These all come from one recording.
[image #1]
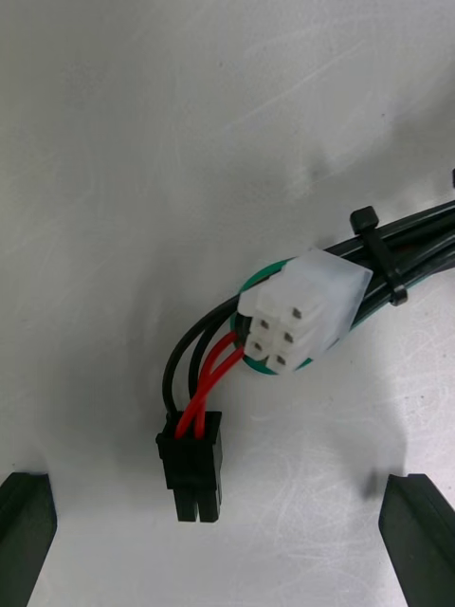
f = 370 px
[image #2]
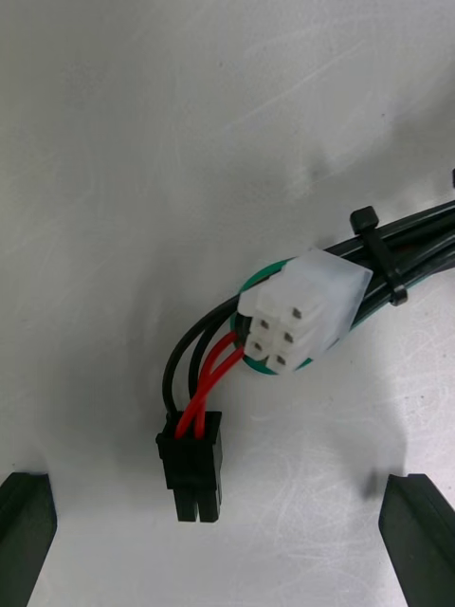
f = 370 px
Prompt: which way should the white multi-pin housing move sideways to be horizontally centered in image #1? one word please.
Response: left

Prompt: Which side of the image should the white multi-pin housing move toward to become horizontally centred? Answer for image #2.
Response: left

